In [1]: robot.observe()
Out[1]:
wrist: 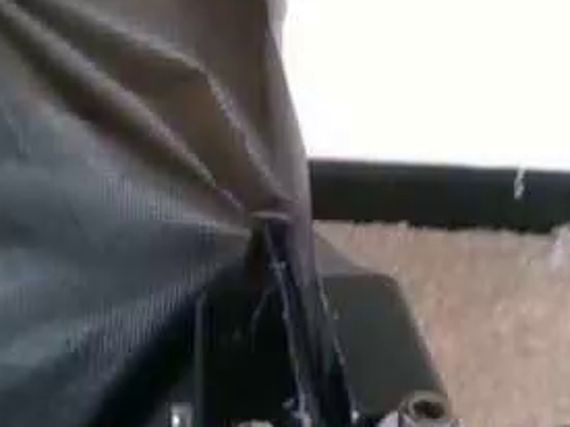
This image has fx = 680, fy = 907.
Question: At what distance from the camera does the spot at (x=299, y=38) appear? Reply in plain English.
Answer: The spot at (x=299, y=38) sits about 48.5 cm away.

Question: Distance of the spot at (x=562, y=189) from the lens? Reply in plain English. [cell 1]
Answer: 55.0 cm or so.

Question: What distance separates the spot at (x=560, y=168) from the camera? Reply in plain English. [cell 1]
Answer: About 53.6 cm from the camera.

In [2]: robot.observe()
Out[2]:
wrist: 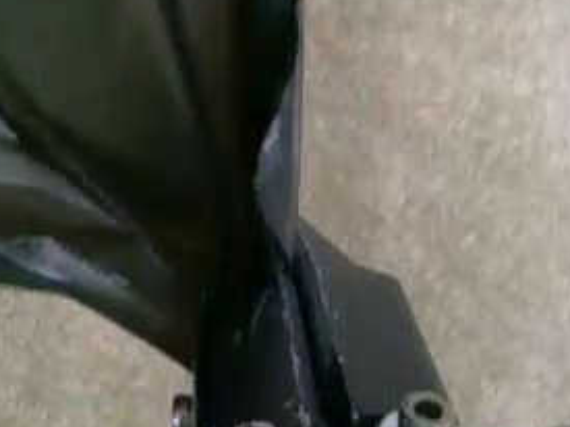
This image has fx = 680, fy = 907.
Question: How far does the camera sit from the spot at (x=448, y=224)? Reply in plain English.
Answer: Maybe 41.0 cm.

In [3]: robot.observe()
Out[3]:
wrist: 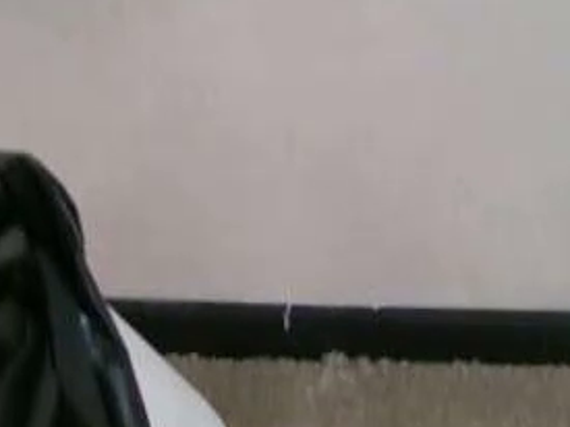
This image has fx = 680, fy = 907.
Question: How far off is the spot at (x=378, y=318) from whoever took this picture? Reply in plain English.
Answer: 59.9 cm.

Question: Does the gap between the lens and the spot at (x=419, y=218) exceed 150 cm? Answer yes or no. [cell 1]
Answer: no

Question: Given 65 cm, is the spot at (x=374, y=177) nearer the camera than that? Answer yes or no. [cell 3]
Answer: yes

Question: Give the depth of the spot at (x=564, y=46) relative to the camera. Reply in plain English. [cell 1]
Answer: Estimated at 45.8 cm.

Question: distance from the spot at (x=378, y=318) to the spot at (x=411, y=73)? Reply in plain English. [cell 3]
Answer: 20.7 cm

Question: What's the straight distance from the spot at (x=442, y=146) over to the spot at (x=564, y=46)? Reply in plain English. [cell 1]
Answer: Best guess: 10.5 cm.

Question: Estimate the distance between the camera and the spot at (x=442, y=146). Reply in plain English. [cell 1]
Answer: About 53.4 cm.

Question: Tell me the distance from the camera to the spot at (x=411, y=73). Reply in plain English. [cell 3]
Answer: That's 44.1 cm.

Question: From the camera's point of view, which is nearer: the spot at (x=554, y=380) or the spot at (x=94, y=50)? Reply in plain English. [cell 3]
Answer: The spot at (x=94, y=50).

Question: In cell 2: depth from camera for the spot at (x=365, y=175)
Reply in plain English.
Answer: Maybe 41.7 cm.

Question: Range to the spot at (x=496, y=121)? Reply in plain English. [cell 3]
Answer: Somewhere near 46.4 cm.

